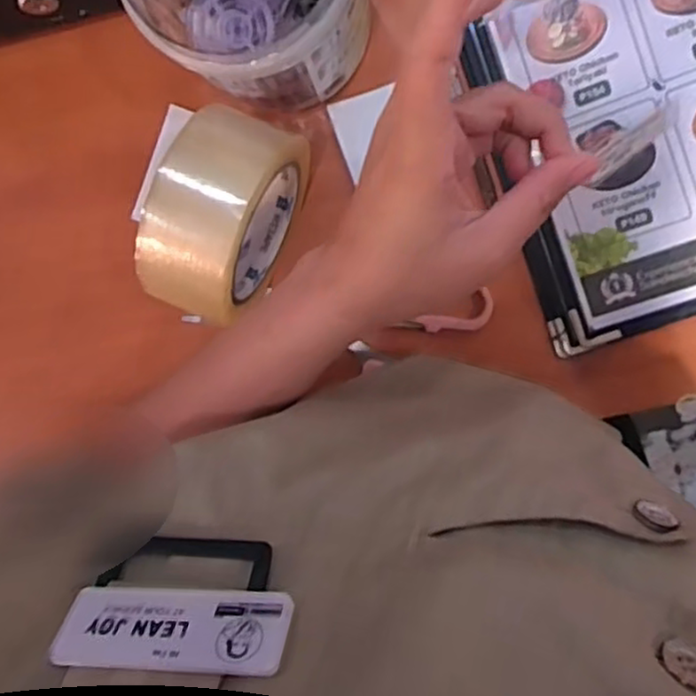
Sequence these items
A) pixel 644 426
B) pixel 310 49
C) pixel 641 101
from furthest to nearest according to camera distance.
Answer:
pixel 644 426
pixel 641 101
pixel 310 49

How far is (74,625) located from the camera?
0.751 feet

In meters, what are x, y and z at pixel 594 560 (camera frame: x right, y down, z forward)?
(0.088, 0.076, 0.250)

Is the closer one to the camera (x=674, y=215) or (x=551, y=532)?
(x=551, y=532)

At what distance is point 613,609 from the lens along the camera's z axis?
0.228 metres

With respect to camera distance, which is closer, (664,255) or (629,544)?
(629,544)

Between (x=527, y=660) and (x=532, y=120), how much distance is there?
0.187 meters

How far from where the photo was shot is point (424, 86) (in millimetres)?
215

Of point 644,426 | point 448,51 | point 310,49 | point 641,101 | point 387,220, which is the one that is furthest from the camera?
point 644,426

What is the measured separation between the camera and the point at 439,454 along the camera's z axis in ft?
0.911

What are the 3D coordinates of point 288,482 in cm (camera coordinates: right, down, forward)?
(-2.2, 5.0, 26.5)

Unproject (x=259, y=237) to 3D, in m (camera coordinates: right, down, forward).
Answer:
(-0.053, -0.066, 0.420)

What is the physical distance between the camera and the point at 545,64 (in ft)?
1.315

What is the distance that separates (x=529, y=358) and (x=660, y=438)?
1.042 m

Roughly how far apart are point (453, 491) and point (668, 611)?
8.1 centimetres

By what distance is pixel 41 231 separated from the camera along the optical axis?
456 millimetres

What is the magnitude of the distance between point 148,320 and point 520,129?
275 millimetres

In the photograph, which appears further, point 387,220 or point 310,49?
point 310,49

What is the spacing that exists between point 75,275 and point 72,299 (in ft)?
0.051

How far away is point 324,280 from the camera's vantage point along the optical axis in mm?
275

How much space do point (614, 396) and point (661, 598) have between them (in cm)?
18.7

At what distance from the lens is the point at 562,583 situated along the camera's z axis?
0.228 m

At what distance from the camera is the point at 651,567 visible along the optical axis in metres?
0.253
